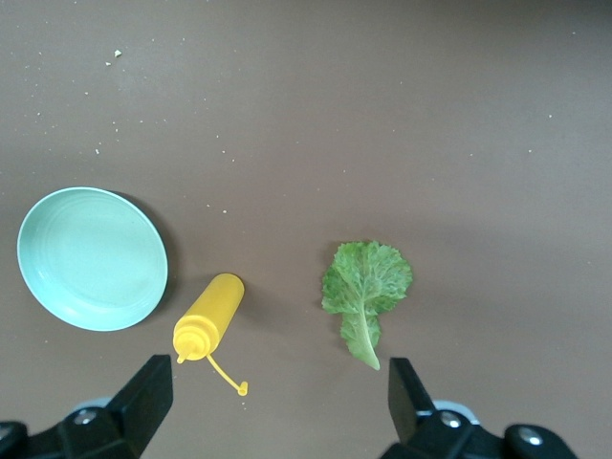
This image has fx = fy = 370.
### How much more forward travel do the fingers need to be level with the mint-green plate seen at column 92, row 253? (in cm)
33.8

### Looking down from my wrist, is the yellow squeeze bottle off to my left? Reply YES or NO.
YES

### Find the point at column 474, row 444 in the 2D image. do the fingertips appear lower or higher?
higher

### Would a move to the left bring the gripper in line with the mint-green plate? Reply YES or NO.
YES

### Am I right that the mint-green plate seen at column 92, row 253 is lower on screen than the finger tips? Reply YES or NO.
NO

